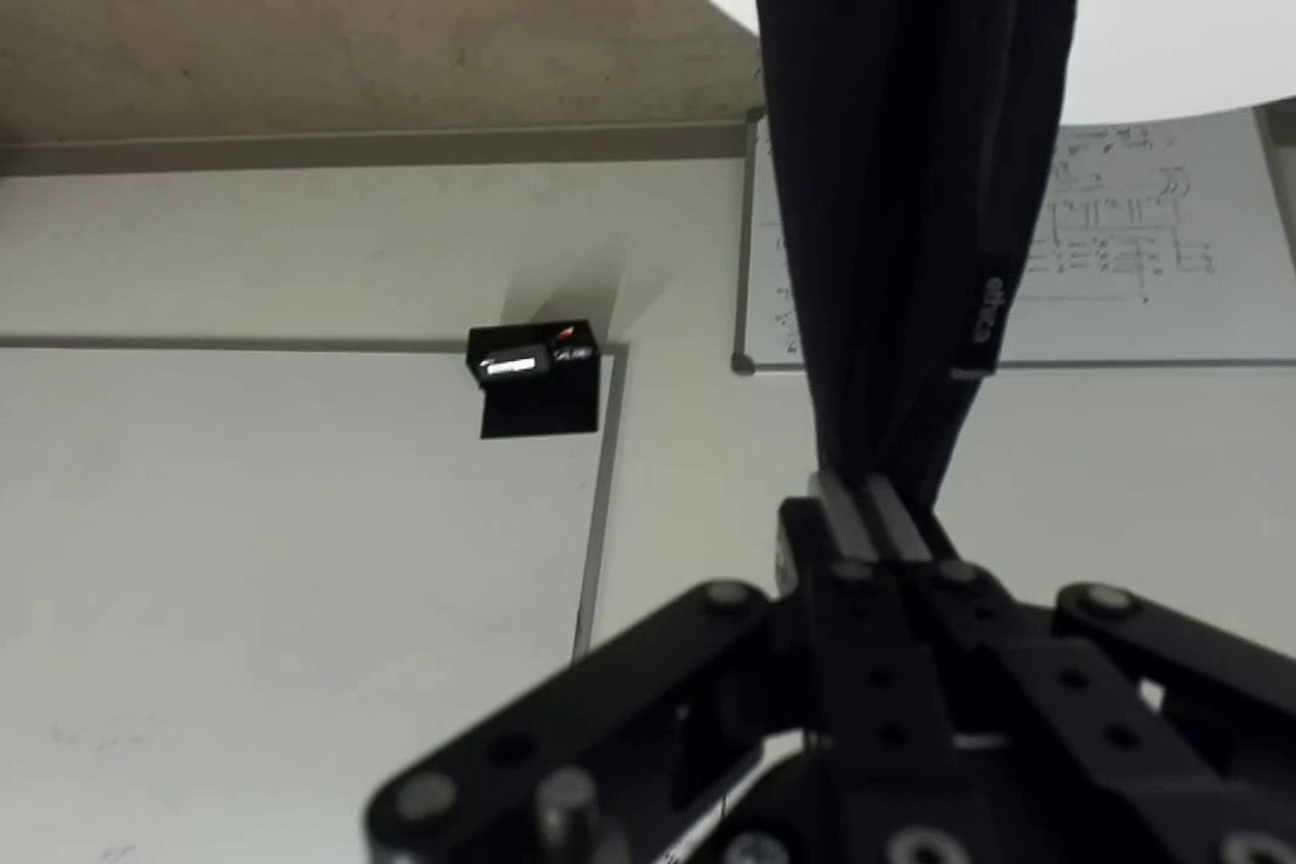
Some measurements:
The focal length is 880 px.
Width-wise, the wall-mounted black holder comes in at 20 cm.
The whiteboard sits 140 cm from the camera.
